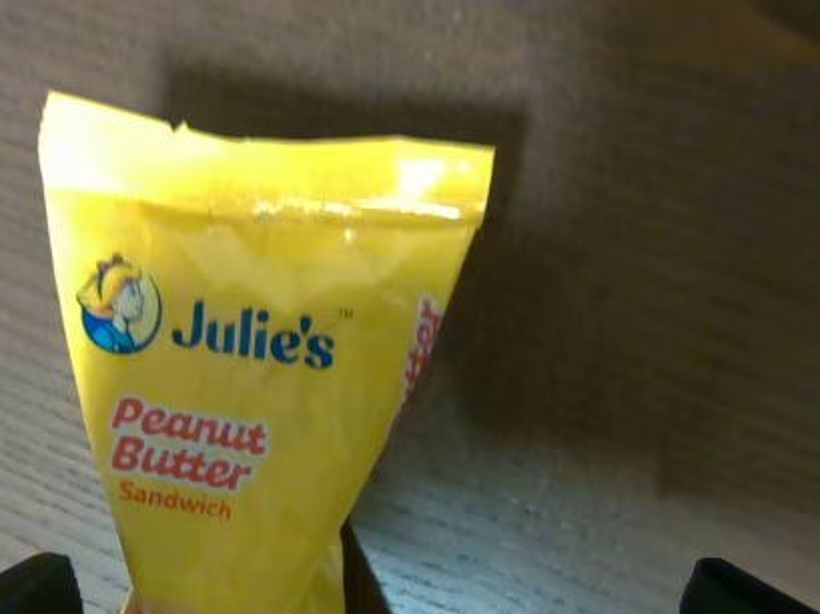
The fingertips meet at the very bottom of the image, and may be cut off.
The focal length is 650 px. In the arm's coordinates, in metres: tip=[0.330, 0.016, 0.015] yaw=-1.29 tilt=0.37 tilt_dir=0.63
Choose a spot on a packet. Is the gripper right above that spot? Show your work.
Packet: pixel (259, 253)
Where the gripper would land: (387, 530)
Offset right in the picture: about -0.014 m
Offset up in the picture: about 0.049 m
Picture right, in the arm's axes = (cos(yaw), sin(yaw)) = (cos(-1.29), sin(-1.29)) = (0.277, -0.961)
Picture up, in the arm's axes = (-sin(yaw), cos(yaw)) = (0.961, 0.277)
Move = offset right * picture right + offset up * picture up = -0.014 * (0.277, -0.961) + 0.049 * (0.961, 0.277) = (0.043, 0.027) m
Goal = tip + move = (0.330, 0.016) + (0.043, 0.027) = (0.373, 0.043) m
Length of the move = sqrt(0.043^2 + 0.027^2) = 0.051 m
Lined up (within 0.02 m)? 0.051 >= 0.02, so no
